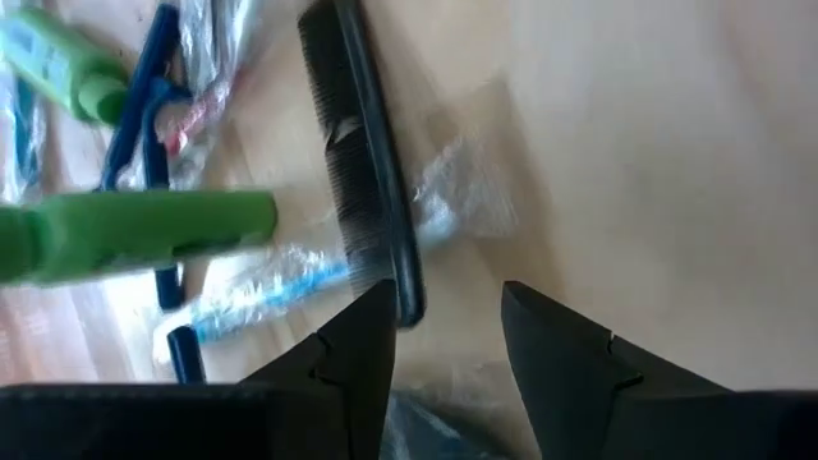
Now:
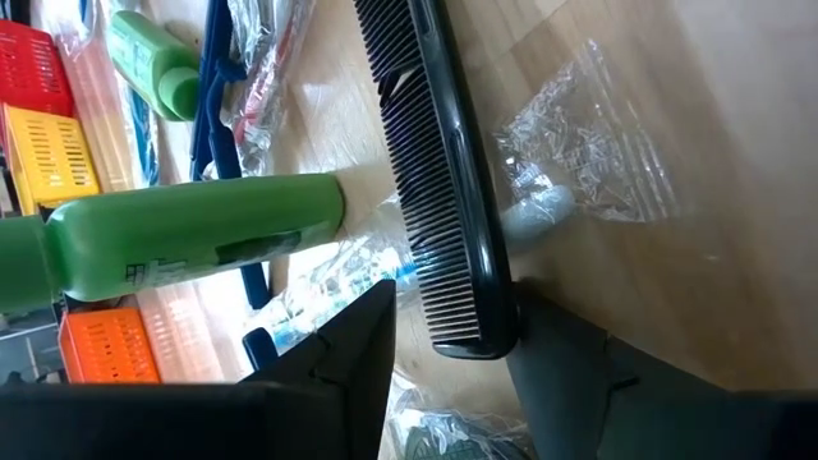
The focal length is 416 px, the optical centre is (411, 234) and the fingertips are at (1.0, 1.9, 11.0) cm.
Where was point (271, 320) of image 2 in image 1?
[195, 318]
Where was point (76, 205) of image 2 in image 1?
[57, 201]
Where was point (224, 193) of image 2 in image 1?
[183, 202]
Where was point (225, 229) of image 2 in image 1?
[184, 231]
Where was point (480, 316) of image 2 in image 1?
[400, 299]
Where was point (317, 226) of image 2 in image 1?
[254, 233]
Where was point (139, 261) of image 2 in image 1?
[109, 252]
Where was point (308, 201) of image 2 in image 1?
[250, 212]
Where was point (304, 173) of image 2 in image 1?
[240, 189]
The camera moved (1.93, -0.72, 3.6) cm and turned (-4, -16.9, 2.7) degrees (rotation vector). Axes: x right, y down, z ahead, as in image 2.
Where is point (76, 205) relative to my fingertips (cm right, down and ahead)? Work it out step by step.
In image 1: (57, 201)
Lens distortion: small
Corrected for the turn = (57, 201) rotated by (4, 16.9, -2.7) degrees = (227, 191)
Shift in x = 227 − 76 = 151 px
Pixels from centre = 227 − 411 = -184 px
Depth = (focal length × move right − pixels from centre × move ahead) / shift = (416 × 1.93 − (-184) × 3.6) / 151 = (802.88 − (-662.4)) / 151 = 1465.28 / 151 = 9.7 cm
Right of the camera = (x − centre x) × depth / focal length = (76 − 411) × 9.7 / 416 = -7.8 cm
Down from the camera = (y − centre y) × depth / focal length = (205 − 234) × 9.7 / 416 = -0.7 cm
Offset = (right, down, depth) − fingertips = (-7.8, -0.7, 9.7) − (1.0, 1.9, 11.0) = (-8.8, -2.6, -1.3) cm
Would closing now pinch that exact spot? no
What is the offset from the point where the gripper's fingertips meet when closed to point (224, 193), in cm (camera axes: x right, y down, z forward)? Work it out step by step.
In image 1: (183, 202)
Lens distortion: small
Corrected for the turn = (183, 202) rotated by (4, 16.9, -2.7) degrees = (321, 184)
Shift in x = 321 − 224 = 97 px
Pixels from centre = 321 − 411 = -90 px
Depth = (focal length × move right − pixels from centre × move ahead) / shift = (416 × 1.93 − (-90) × 3.6) / 97 = (802.88 − (-324)) / 97 = 1126.88 / 97 = 11.6 cm
Right of the camera = (x − centre x) × depth / focal length = (224 − 411) × 11.6 / 416 = -5.2 cm
Down from the camera = (y − centre y) × depth / focal length = (193 − 234) × 11.6 / 416 = -1.1 cm
Offset = (right, down, depth) − fingertips = (-5.2, -1.1, 11.6) − (1.0, 1.9, 11.0) = (-6.2, -3.0, 0.6) cm
Would closing now pinch that exact spot? no
